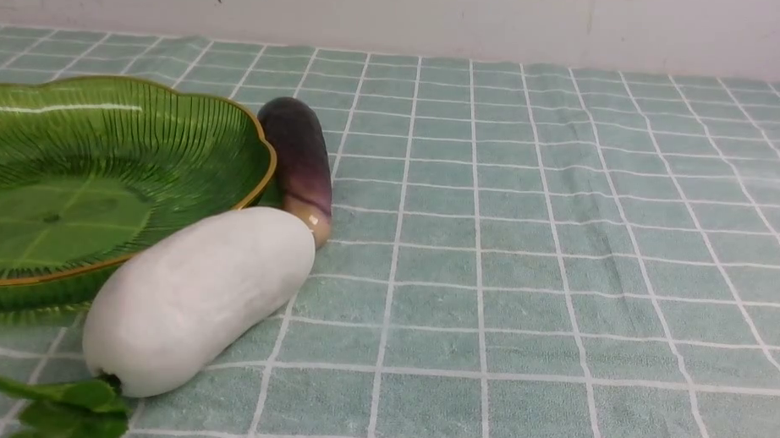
will need to grip the radish at pixel [196, 297], how wide is it
Answer in a sentence.
The span of the radish at pixel [196, 297] from edge to edge is 52 millimeters.
Range to the radish at pixel [196, 297]? Answer in a sentence.
The radish at pixel [196, 297] has a depth from the camera of 312 millimeters.
